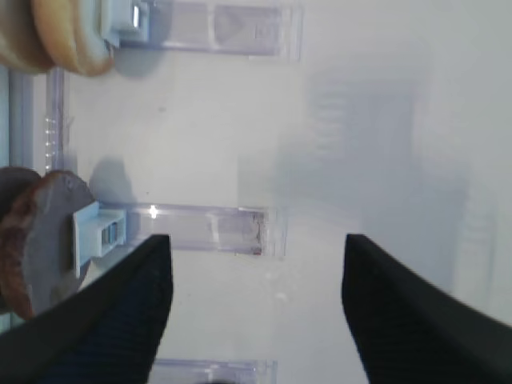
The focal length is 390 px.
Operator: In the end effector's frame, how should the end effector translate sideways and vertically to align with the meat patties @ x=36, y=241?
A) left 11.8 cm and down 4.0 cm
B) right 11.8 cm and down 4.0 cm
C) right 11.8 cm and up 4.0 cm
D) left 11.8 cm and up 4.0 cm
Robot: A)
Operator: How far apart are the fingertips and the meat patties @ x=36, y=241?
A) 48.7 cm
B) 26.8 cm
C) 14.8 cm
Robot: C)
